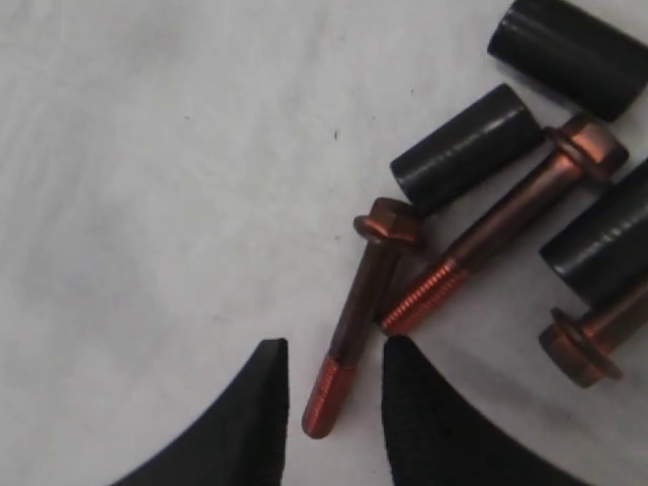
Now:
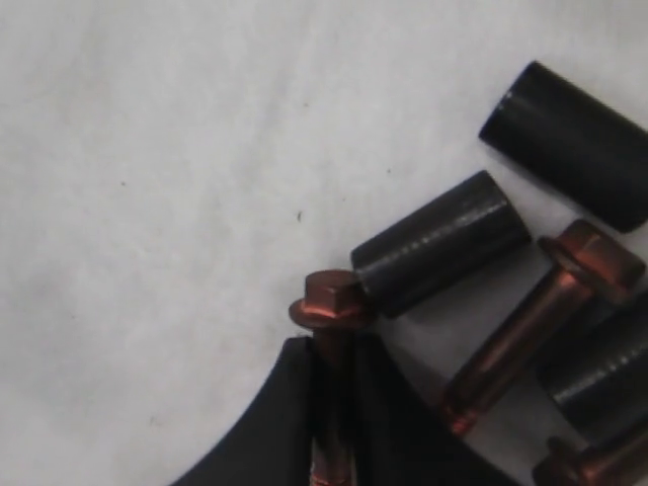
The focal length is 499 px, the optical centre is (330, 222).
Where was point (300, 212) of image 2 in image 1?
[336, 132]
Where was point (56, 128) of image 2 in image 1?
[130, 73]
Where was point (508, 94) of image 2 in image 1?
[509, 11]
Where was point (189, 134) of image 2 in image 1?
[242, 70]
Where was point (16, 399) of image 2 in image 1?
[100, 308]
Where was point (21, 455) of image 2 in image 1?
[104, 357]
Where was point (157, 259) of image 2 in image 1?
[217, 181]
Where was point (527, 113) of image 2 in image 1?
[527, 25]
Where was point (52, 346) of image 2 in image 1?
[130, 261]
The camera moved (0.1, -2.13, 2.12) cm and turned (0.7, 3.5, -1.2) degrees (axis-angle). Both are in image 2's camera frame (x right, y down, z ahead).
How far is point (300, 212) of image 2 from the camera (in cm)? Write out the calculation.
Same point in image 1: (336, 132)
Lens distortion: small
Corrected for the turn = (336, 132) rotated by (-0.7, -3.5, 1.2) degrees = (307, 138)
Shift in y = 138 - 212 = -74 px
Pixels from centre = 138 - 222 = -84 px
Depth = (focal length × move down - pixels from centre × move ahead) / shift = (499 × (-2.13) - (-84) × 2.12) / (-74) = (-1062.87 - (-178.08)) / (-74) = -884.79 / (-74) = 12.0 cm
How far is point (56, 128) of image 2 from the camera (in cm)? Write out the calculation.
Same point in image 1: (130, 73)
Lens distortion: small
Corrected for the turn = (130, 73) rotated by (-0.7, -3.5, 1.2) degrees = (98, 71)
Shift in y = 71 - 128 = -57 px
Pixels from centre = 71 - 222 = -151 px
Depth = (focal length × move down - pixels from centre × move ahead) / shift = (499 × (-2.13) - (-151) × 2.12) / (-57) = (-1062.87 - (-320.12)) / (-57) = -742.75 / (-57) = 13.0 cm
